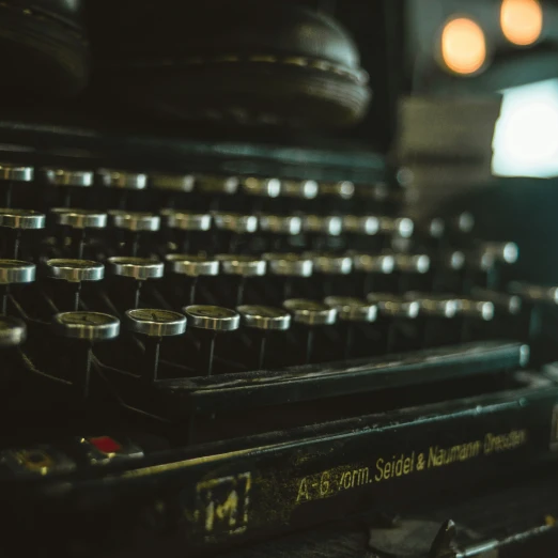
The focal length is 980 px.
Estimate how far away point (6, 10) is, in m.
0.279
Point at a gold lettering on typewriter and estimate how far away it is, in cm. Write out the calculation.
Location: (404, 464)
Opposite edges: (297, 490), (526, 436)
Size in pixels = √((526 − 297)² + (490 − 436)²) = 235 px
Real size ≈ 6.5 cm
Distance = focal length × real size ÷ size in pixels = 980 × 6.5 ÷ 235 = 27.1 cm
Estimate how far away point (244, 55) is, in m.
0.344
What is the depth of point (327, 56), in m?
0.353
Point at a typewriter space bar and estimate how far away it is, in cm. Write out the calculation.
Location: (339, 376)
Opposite edges: (159, 399), (528, 354)
Size in pixels = √((528 − 159)² + (399 − 354)²) = 372 px
Real size ≈ 10.8 cm
Distance = focal length × real size ÷ size in pixels = 980 × 10.8 ÷ 372 = 28.5 cm
